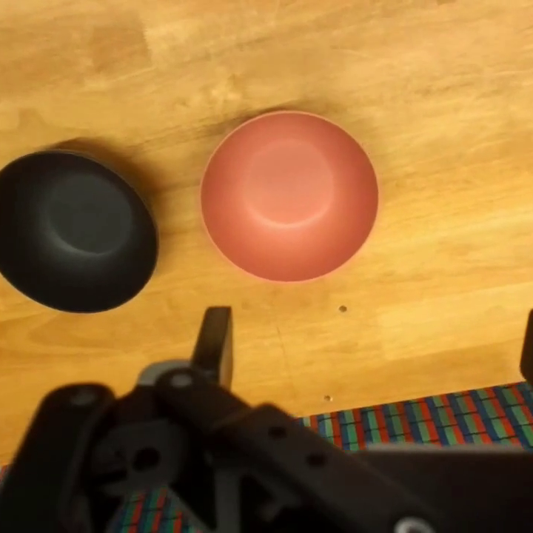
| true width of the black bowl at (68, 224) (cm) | 17.2 |
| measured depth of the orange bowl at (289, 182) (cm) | 56.8 |
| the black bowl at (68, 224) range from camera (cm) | 58.9 |
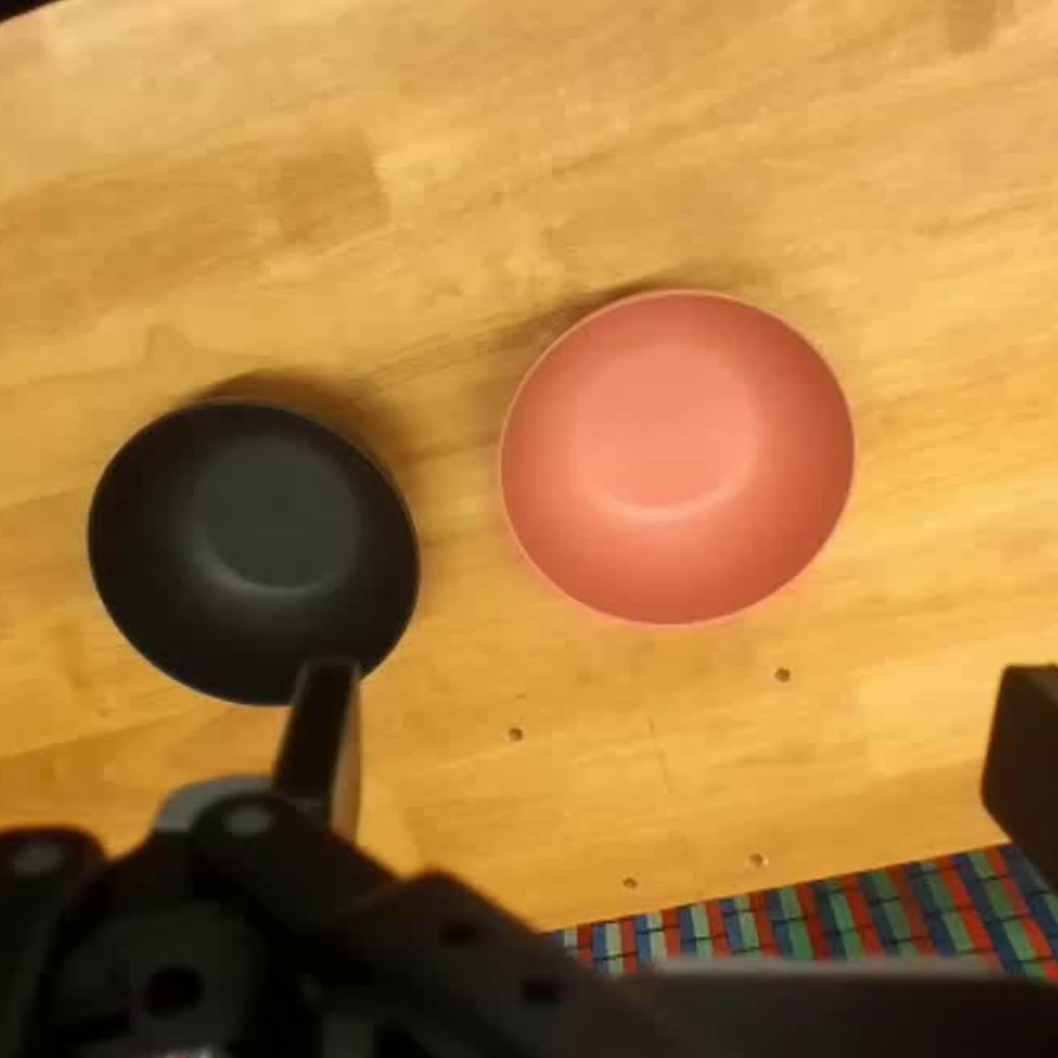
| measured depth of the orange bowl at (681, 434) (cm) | 61.9 |
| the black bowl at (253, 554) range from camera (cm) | 66.6 |
